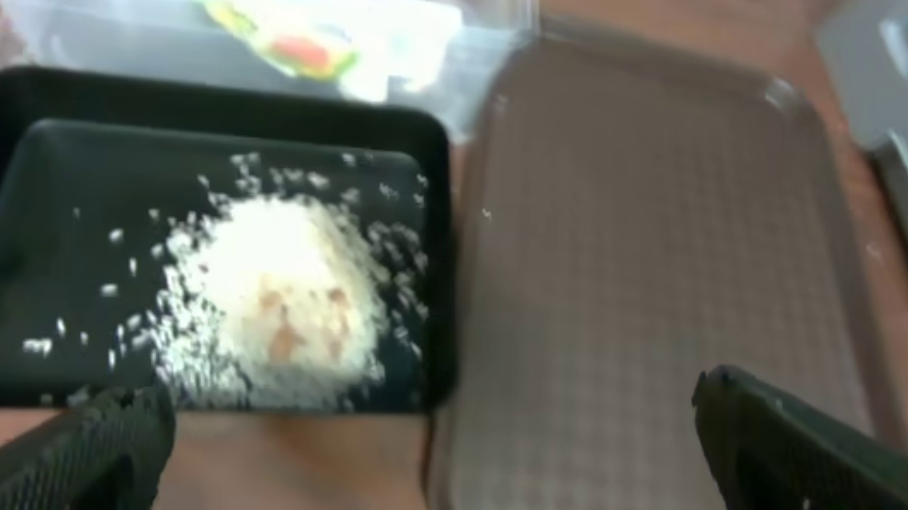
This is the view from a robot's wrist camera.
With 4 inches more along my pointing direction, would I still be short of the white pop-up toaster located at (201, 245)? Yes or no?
I can't spot any white pop-up toaster.

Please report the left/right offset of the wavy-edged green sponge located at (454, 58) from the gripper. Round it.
No wavy-edged green sponge in view, so I can't say.

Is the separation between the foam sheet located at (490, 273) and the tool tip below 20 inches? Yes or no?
I can't spot any foam sheet.

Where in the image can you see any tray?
(649, 270)

